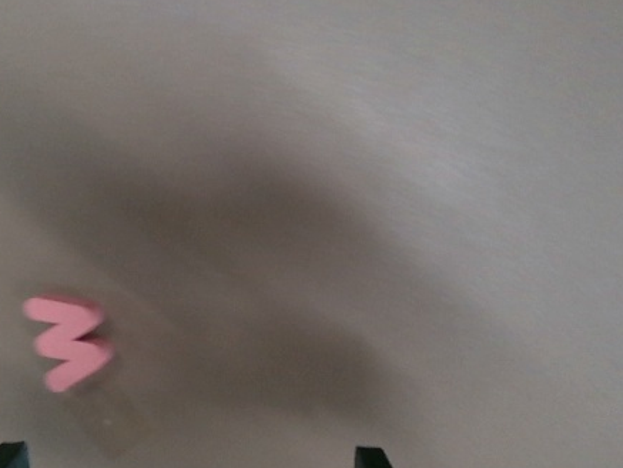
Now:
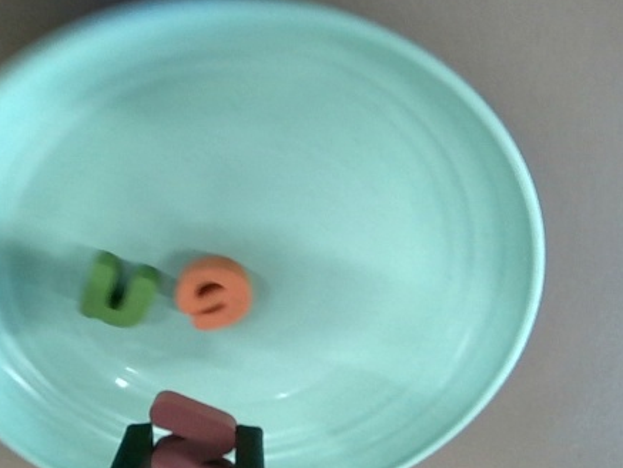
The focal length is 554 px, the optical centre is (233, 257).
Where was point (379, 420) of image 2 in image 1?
out of view
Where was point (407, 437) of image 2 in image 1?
out of view
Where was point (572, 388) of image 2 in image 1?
out of view
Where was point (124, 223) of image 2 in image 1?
out of view
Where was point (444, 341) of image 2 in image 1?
out of view
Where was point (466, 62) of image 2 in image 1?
out of view
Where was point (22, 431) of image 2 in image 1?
out of view
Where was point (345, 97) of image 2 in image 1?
out of view
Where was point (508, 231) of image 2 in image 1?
out of view
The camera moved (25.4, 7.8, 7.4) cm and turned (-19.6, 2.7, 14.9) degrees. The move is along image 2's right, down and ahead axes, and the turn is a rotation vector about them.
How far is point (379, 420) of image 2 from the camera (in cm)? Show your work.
Same point in image 1: out of view, so can't triangulate
Depth ~ 21.9 cm
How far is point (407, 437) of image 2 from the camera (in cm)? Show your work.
Same point in image 1: out of view, so can't triangulate
Depth ~ 21.5 cm
